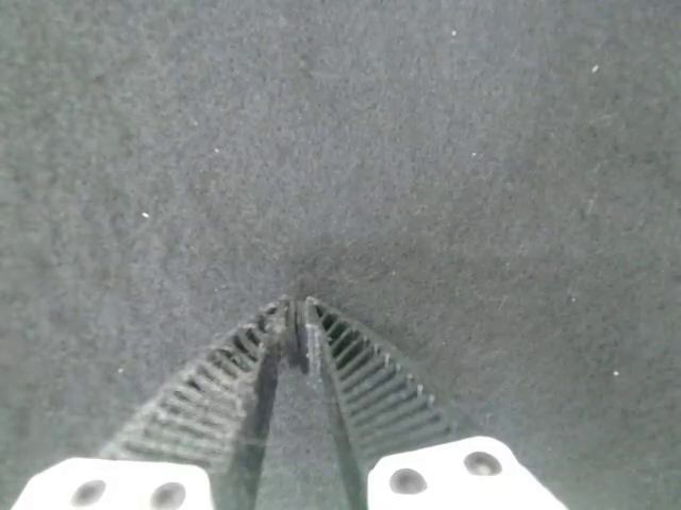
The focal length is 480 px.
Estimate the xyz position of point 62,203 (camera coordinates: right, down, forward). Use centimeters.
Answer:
(-7.1, -1.1, 12.6)

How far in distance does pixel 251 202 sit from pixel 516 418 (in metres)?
0.096

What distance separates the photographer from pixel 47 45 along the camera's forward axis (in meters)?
0.119

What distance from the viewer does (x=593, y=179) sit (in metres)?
0.126

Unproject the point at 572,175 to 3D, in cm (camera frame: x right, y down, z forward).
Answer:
(6.2, -1.9, 12.6)

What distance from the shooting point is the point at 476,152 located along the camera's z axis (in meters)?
0.125

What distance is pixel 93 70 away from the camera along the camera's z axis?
0.121 m

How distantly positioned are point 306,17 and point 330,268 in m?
0.063

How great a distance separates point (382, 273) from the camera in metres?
0.131

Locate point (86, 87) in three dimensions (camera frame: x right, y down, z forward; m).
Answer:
(-0.062, -0.040, 0.121)

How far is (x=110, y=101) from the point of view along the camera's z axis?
0.400 ft

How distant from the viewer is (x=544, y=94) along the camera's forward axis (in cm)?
12.3

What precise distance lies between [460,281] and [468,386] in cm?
3.1

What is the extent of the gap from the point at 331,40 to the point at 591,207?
8.0cm

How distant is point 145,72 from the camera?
4.76 inches

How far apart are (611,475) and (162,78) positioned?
166 mm

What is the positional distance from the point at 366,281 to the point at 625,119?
0.078 m

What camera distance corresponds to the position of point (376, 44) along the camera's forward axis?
0.120m
